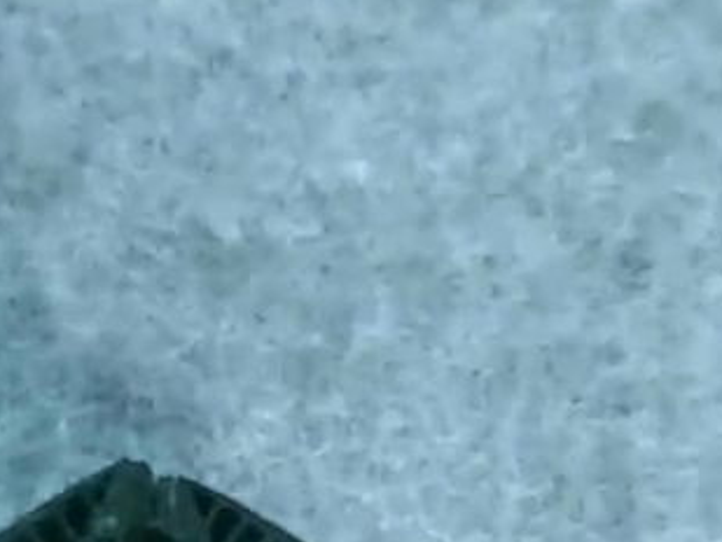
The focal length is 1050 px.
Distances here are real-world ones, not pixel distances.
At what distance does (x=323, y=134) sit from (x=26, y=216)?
40 mm

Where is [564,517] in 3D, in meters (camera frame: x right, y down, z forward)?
(0.025, 0.030, 0.131)

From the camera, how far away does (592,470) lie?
0.433 ft

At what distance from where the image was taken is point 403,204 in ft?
0.44

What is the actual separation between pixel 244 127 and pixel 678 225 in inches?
2.20

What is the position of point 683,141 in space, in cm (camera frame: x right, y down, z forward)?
(4.0, -1.6, 13.9)

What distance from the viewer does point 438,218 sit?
0.14 meters

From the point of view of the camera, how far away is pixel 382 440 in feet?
0.43

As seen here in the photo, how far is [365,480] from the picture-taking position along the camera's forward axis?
129 millimetres

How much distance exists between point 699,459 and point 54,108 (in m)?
0.09

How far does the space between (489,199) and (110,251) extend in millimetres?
49

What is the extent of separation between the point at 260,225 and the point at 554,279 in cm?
3.7

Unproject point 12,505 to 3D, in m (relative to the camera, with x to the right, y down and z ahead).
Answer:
(-0.043, 0.029, 0.127)

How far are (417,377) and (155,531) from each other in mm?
38

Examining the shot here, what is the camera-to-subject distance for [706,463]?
13.4 cm

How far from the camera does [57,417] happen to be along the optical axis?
13.0 cm

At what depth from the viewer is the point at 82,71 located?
136 millimetres

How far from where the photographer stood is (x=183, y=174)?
133 mm
